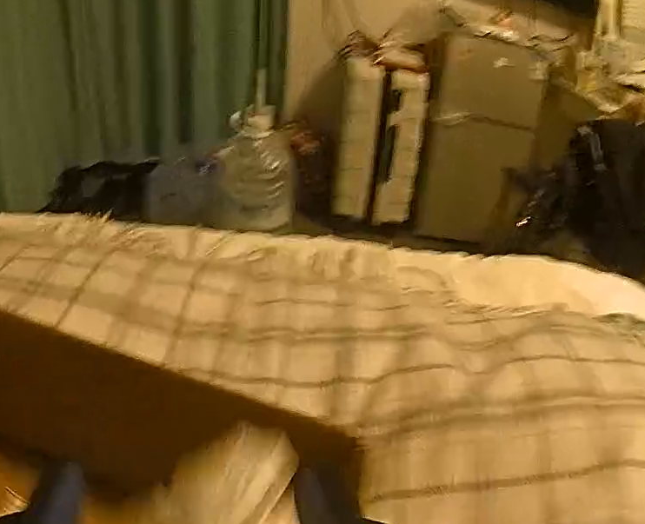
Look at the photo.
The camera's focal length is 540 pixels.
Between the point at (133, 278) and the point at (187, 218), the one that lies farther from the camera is the point at (187, 218).
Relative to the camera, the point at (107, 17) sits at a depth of 1.97 metres.
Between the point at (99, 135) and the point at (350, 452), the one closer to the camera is the point at (350, 452).
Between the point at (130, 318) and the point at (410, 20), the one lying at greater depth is the point at (410, 20).
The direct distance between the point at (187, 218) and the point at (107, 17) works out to 0.98 metres.
